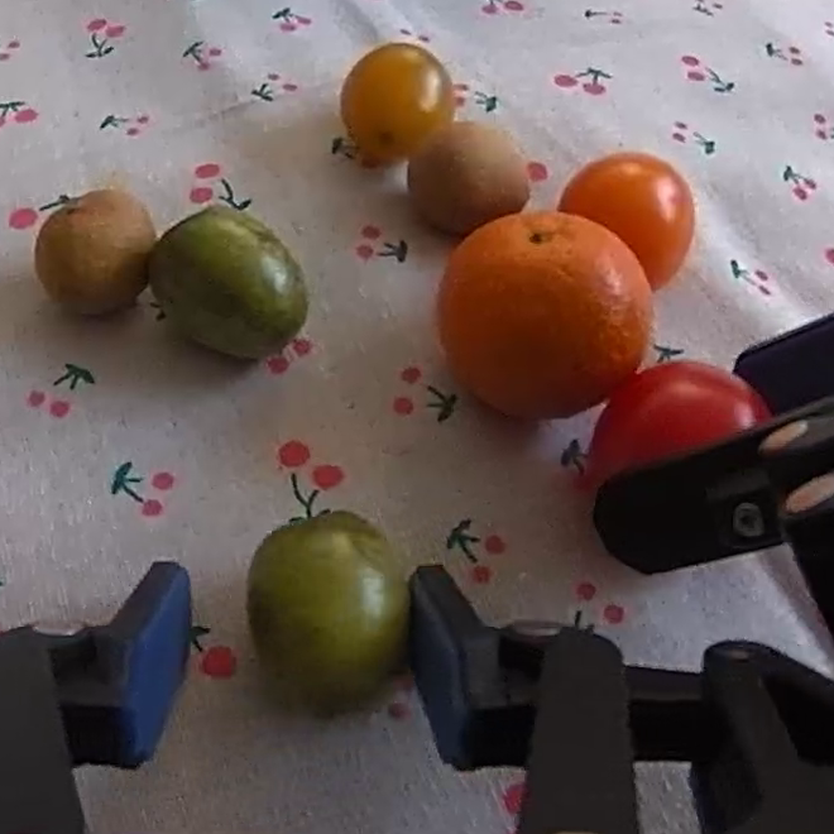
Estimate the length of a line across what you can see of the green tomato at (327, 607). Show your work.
Real size ~ 3.2 cm
Edge pixels: (327, 513), (327, 715)
Size in the image = 715 - 513 = 202 px
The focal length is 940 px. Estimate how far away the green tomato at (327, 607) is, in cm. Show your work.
Distance from the camera = focal length * real size / size in the image = 940 * 3.2 / 202 = 14.9 cm
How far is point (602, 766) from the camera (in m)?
0.072
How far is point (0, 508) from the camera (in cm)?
17.7
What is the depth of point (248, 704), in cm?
15.6
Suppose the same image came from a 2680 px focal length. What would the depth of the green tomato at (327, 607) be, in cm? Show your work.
Distance from the camera = focal length * real size / size in the image = 2680 * 3.2 / 202 = 42.5 cm
